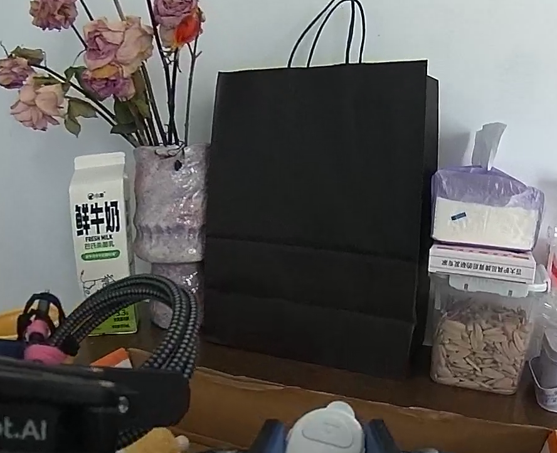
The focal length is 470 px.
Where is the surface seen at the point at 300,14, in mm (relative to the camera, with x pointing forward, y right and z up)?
(590, 23, 291)

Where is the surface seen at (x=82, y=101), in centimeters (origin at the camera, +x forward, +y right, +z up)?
(56.9, -25.9, 17.5)

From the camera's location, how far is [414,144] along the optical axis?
1.413 ft

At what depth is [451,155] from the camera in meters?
0.52

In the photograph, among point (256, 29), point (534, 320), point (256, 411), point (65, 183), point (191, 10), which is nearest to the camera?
point (256, 411)

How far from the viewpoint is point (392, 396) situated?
1.395 ft

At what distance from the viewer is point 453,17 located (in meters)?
0.51

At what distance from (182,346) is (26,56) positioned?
0.63 m

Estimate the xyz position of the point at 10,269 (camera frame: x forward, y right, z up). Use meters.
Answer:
(0.945, -0.617, -0.068)

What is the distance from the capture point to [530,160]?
0.48m

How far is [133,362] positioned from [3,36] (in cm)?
94.5

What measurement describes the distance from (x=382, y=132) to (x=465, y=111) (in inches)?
5.51

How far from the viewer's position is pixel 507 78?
48.6cm

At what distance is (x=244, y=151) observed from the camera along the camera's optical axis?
529mm

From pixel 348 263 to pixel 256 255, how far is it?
110mm

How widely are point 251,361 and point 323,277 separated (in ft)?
0.42

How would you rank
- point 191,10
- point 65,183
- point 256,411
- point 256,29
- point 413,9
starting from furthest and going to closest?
point 65,183, point 256,29, point 413,9, point 191,10, point 256,411

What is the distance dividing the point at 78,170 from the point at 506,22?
55.7cm

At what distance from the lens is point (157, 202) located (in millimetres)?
566

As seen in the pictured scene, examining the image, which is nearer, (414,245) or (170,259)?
(414,245)

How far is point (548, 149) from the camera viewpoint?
473 millimetres

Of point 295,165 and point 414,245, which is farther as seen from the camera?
point 295,165

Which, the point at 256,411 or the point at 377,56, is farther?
the point at 377,56
